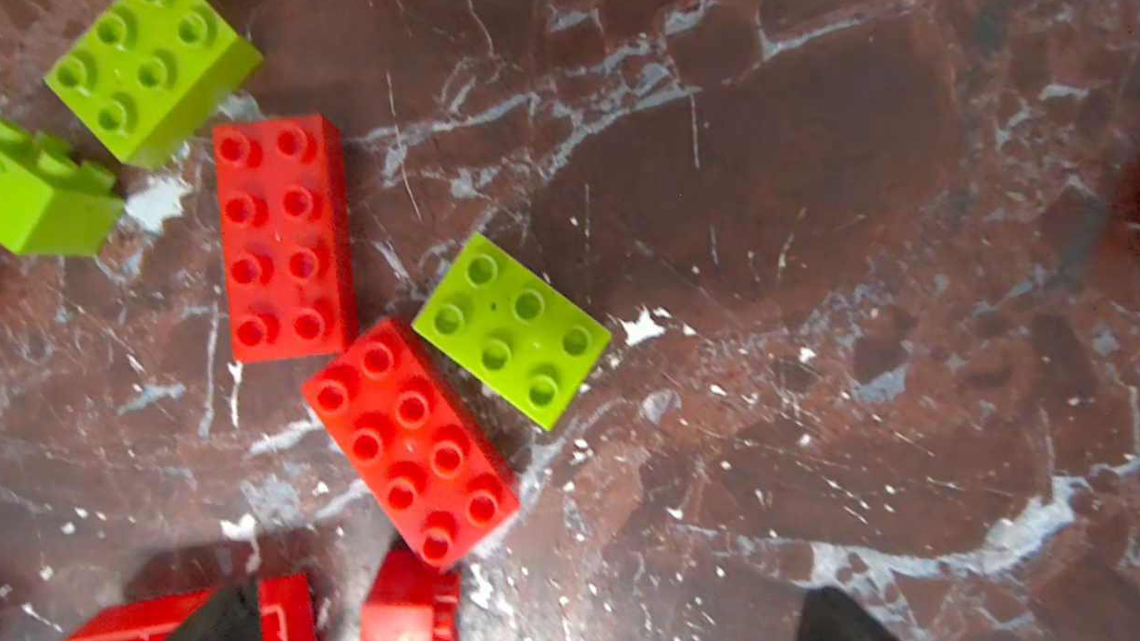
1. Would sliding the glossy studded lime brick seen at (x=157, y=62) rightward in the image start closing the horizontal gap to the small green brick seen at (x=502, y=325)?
yes
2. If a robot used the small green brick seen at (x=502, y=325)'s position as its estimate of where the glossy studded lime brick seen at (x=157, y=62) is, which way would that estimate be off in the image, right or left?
right
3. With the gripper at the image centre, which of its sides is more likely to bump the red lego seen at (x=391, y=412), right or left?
left
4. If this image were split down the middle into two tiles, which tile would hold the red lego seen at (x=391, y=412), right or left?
left
